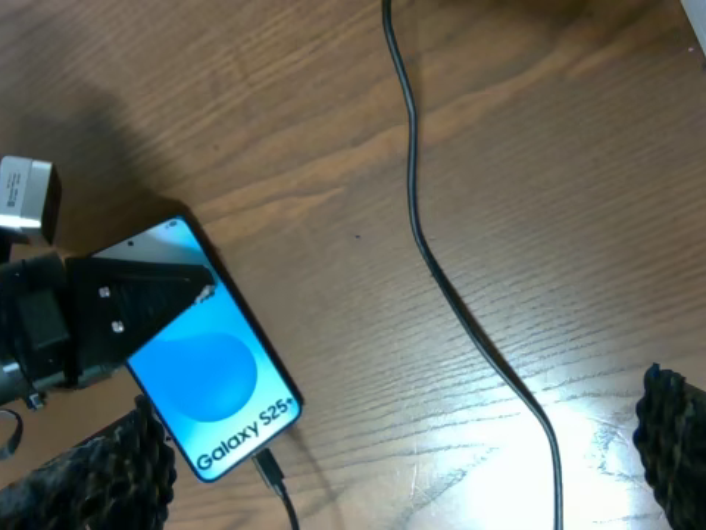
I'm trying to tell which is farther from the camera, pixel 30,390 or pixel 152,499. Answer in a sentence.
Seen from the camera, of pixel 30,390 and pixel 152,499 the further one is pixel 30,390.
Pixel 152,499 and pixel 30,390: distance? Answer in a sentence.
Pixel 30,390 lies at a distance from pixel 152,499 of about 8.2 inches.
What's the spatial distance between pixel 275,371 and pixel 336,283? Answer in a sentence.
Taking depth into account, pixel 275,371 and pixel 336,283 are 2.9 inches apart.
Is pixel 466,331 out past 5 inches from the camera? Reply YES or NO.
YES
